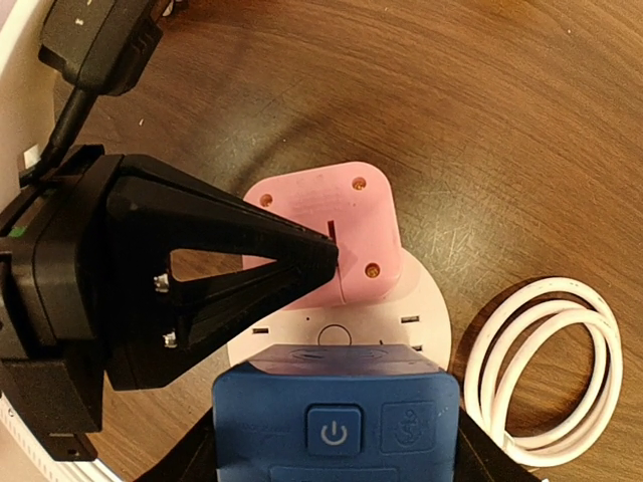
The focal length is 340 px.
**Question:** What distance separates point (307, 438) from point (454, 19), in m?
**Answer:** ~0.220 m.

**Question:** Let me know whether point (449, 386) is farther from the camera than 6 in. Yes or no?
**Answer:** No.

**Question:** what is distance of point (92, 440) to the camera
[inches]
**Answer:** ~8.6 in.

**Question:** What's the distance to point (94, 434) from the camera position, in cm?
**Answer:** ~21.8 cm.

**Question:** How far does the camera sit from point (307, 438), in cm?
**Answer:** ~7.4 cm.

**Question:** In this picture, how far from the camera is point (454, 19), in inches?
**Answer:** ~6.6 in.

